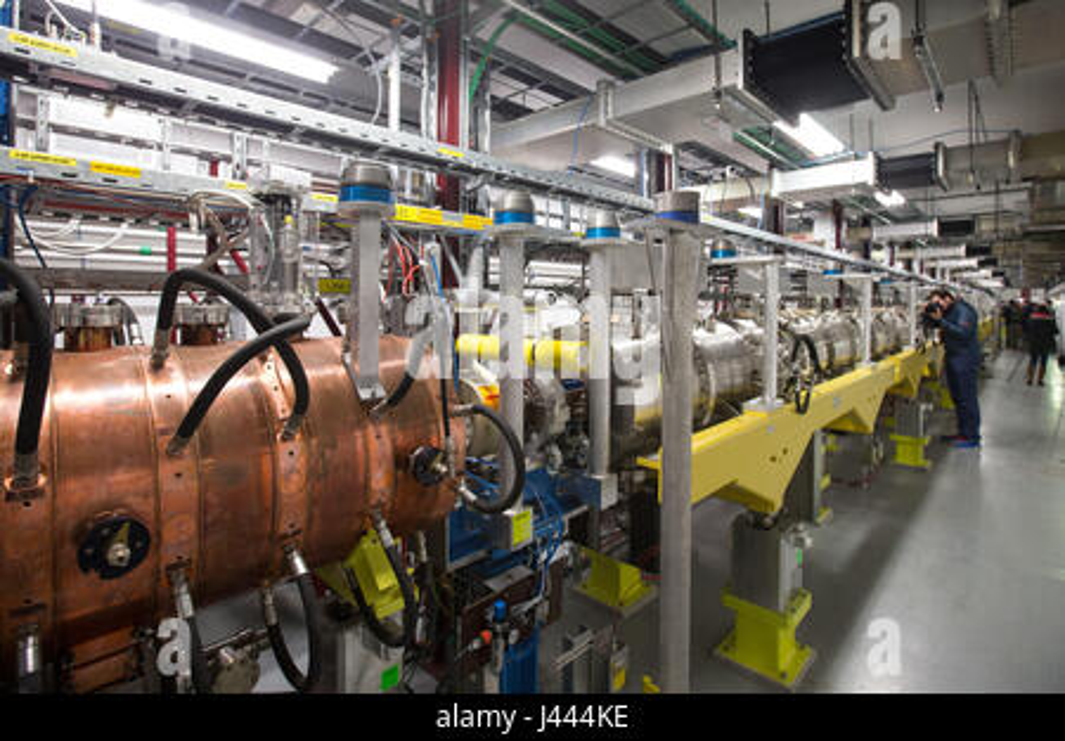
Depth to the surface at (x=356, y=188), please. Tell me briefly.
That's 1.81 metres.
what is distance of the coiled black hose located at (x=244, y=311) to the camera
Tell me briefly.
I'd estimate 1.63 metres.
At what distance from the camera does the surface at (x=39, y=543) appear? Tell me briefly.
Approximately 1.50 metres.
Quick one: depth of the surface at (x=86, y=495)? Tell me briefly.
About 1.55 metres from the camera.
